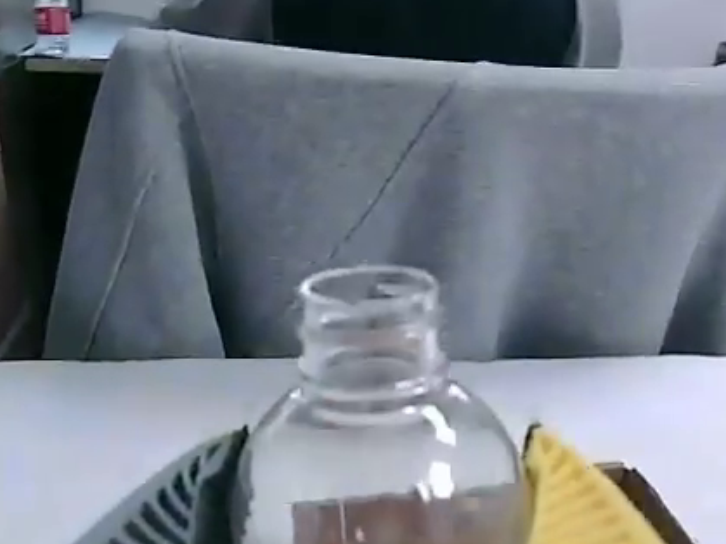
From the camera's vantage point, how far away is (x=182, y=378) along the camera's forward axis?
44.4 centimetres

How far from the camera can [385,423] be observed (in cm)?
10.4

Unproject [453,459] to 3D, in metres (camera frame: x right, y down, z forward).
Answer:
(0.012, 0.025, 0.103)

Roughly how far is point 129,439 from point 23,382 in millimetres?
89

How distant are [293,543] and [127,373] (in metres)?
0.370

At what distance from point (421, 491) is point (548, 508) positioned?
0.051 feet

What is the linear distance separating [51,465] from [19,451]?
0.071ft

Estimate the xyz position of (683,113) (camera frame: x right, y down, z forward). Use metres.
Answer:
(0.197, -0.098, 0.492)

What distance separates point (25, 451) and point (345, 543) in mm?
336

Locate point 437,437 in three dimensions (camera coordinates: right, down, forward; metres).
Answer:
(0.010, 0.022, 0.104)

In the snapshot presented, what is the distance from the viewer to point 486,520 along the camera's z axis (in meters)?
0.102

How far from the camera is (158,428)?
1.319 ft

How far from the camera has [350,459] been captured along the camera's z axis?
0.102 metres

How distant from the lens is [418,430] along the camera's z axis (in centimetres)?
10.4

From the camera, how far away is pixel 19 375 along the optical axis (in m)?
0.446

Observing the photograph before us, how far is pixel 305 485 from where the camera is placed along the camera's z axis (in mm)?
102

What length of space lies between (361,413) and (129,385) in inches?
14.21

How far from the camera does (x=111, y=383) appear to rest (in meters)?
0.438
